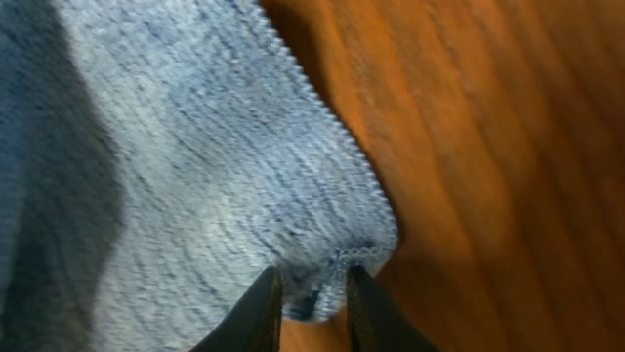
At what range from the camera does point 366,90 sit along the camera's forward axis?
10.2 centimetres

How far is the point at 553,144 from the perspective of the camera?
0.321 ft

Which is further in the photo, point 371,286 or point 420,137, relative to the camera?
point 420,137

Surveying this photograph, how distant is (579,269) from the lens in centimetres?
9.9

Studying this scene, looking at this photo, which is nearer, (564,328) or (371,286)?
(371,286)

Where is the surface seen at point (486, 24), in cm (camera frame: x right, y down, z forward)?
(5.5, -4.6, 9.7)

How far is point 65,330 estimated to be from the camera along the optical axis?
4.42 inches

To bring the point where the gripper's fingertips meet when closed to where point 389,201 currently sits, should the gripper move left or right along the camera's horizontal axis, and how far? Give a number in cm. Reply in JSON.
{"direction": "right", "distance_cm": 2.6}

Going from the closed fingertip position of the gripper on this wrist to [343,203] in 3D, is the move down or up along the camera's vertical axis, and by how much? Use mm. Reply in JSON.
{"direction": "up", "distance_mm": 25}

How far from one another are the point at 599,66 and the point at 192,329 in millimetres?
154

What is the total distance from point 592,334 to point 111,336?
0.160m

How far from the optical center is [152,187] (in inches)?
4.36

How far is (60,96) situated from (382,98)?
114mm

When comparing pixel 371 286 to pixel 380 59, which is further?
pixel 380 59

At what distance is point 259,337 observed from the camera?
6.1cm

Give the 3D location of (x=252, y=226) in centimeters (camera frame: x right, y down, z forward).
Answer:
(-1.9, 1.7, 10.6)

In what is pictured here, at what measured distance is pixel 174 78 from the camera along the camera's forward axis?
4.28 inches

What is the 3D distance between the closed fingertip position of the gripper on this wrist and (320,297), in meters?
0.011

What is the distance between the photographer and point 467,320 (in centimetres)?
10.3

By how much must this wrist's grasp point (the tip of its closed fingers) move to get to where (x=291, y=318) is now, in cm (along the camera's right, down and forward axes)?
(-0.6, 1.2, 0.9)

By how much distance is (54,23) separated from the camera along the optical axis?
0.362ft

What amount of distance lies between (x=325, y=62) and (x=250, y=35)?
1.04 inches

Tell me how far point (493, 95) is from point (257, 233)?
8.8cm

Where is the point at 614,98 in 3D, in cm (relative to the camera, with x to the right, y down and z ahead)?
(9.3, -2.3, 9.6)

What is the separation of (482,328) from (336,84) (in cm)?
9.3
